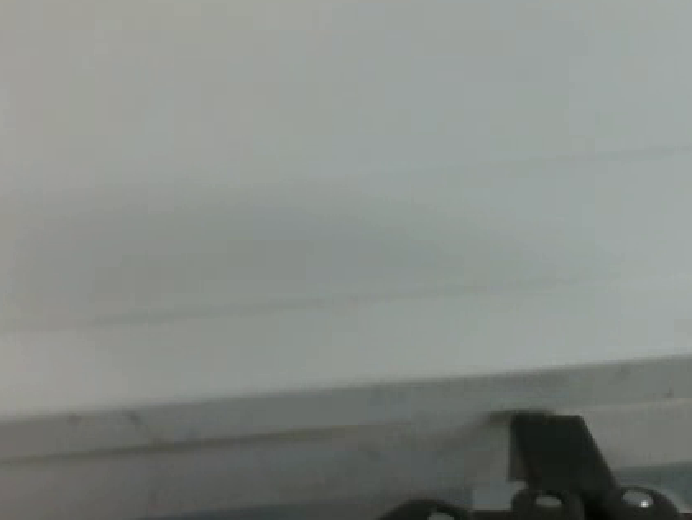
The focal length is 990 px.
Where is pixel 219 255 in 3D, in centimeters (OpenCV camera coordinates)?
(-2.8, -0.1, 21.8)

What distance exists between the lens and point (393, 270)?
212mm

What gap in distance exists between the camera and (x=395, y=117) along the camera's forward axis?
0.789ft

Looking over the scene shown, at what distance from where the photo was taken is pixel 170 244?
8.70 inches

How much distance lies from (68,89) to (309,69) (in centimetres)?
6.0

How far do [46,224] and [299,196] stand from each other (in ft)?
0.186

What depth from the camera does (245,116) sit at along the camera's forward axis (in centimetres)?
24.4

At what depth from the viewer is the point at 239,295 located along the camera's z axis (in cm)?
21.0

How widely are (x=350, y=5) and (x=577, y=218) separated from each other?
3.54 inches

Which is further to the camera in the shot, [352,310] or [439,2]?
[439,2]

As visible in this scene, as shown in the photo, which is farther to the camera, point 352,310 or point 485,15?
point 485,15

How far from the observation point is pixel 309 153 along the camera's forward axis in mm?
235

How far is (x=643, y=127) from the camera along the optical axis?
0.765 feet

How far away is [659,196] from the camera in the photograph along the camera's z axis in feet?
0.718

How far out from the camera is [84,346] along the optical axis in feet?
0.672

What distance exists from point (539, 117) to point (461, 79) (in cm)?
2.3

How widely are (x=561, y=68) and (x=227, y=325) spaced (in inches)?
4.21

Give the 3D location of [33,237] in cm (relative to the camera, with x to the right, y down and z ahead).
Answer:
(-6.9, -0.5, 22.4)

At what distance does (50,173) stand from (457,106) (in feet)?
0.320

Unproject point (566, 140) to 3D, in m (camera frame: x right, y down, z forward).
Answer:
(0.052, -0.028, 0.232)

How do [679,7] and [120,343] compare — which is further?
[679,7]
